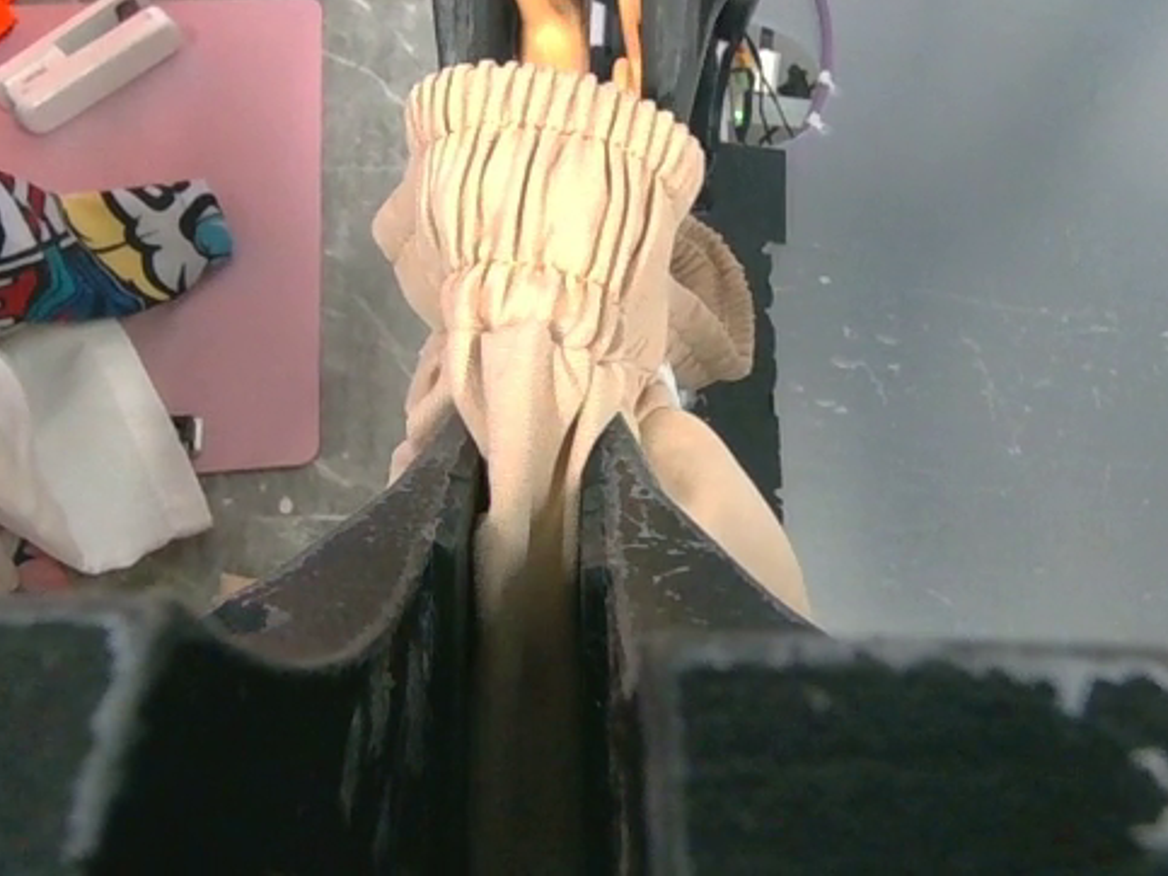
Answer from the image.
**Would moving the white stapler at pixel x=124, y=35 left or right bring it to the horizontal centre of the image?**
right

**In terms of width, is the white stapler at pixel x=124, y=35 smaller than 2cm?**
No.

